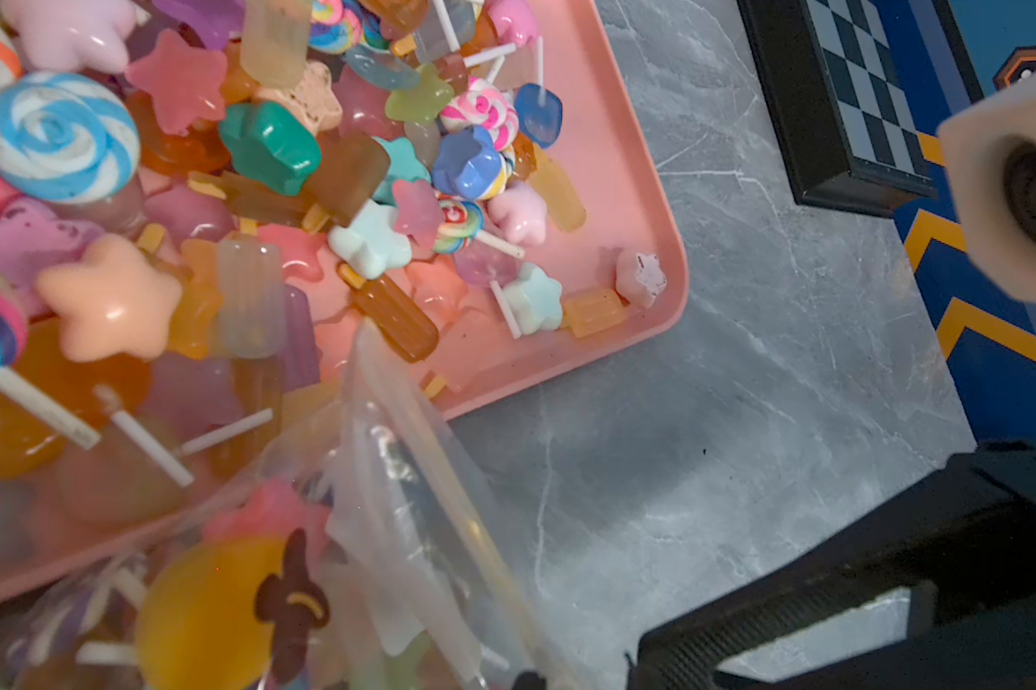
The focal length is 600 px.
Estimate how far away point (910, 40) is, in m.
0.53
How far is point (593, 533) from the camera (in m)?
0.22
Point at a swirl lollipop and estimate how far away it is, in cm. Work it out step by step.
Position in the image: (62, 147)
Edge pixels: (15, 186), (109, 91)
Size in pixels = √((109 − 15)² + (186 − 91)²) = 134 px
True size ≈ 2.7 cm
Distance = focal length × true size ÷ size in pixels = 600 × 2.7 ÷ 134 = 12.1 cm
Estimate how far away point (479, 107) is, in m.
0.21
